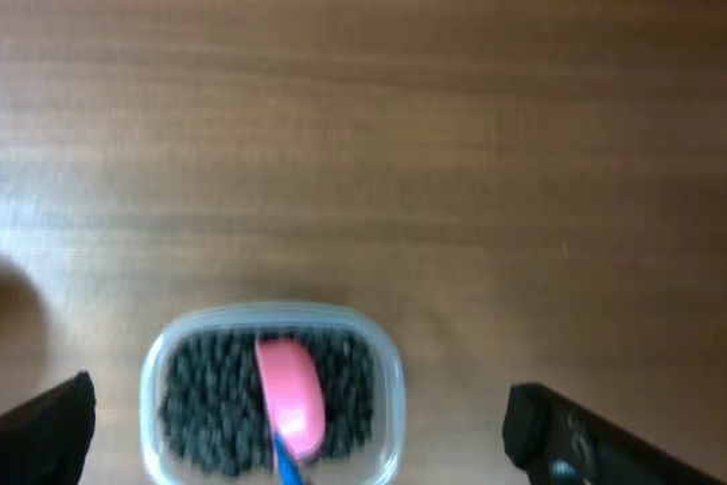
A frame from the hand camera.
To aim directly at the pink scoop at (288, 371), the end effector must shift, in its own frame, down.
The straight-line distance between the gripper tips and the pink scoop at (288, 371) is 17.7 cm.
